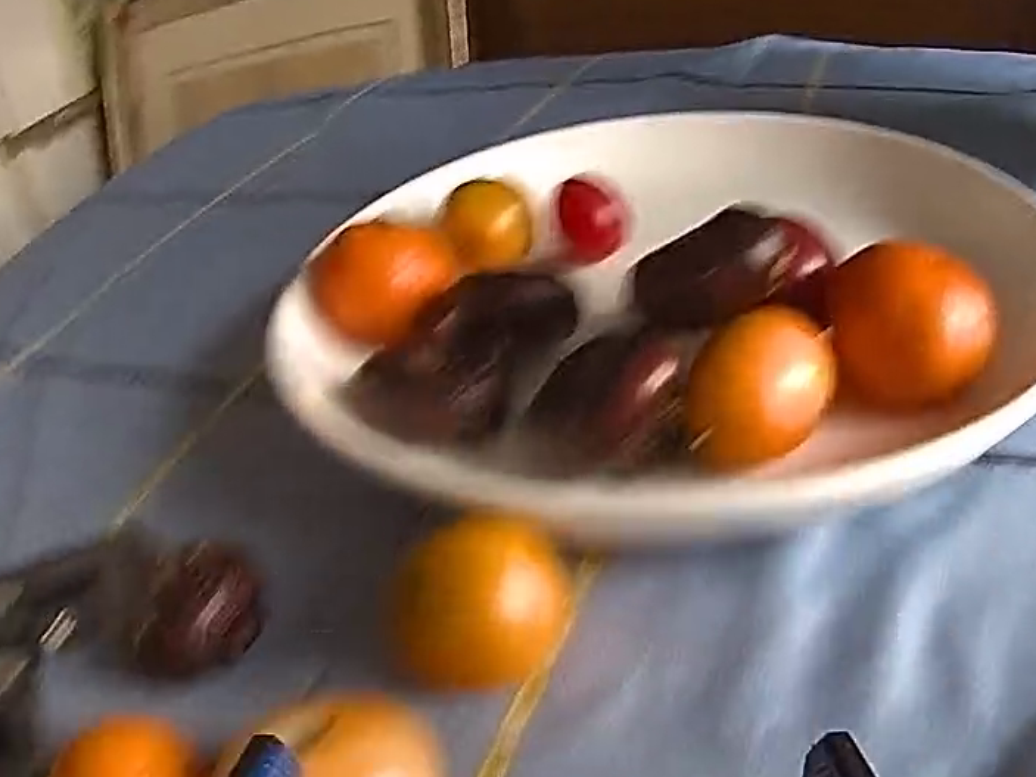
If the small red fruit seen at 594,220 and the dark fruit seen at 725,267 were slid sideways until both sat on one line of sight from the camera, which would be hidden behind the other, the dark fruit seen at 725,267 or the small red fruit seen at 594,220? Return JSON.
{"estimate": "the small red fruit"}
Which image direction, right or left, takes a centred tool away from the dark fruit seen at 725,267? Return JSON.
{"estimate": "left"}
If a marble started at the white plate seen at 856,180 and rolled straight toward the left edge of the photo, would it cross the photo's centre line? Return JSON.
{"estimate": "yes"}
